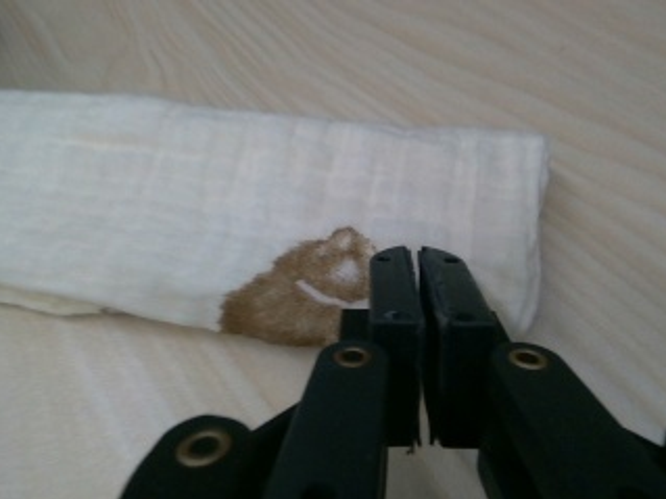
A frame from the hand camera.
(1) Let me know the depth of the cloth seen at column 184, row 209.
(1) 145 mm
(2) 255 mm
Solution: (1) 145 mm
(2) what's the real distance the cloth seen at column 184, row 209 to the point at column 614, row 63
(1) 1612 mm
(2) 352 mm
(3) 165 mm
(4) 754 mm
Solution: (3) 165 mm
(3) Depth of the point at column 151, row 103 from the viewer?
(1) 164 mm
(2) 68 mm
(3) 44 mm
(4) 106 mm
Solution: (1) 164 mm
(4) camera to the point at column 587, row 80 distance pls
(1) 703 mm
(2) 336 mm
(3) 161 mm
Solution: (3) 161 mm
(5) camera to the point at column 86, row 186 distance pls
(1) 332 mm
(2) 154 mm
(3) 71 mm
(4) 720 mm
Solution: (2) 154 mm
